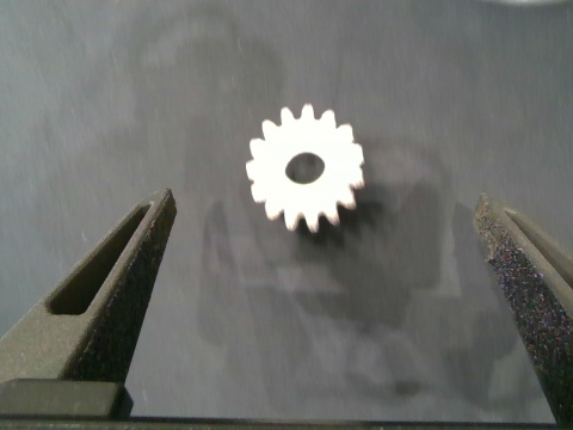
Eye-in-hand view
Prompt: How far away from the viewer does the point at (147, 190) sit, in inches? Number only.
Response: 6.8

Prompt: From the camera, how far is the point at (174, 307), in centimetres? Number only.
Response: 17.3

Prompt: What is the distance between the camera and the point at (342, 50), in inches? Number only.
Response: 6.4

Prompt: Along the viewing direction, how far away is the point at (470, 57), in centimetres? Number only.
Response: 15.6

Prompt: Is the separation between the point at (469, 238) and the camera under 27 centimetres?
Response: yes

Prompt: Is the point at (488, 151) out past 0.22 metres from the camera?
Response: no

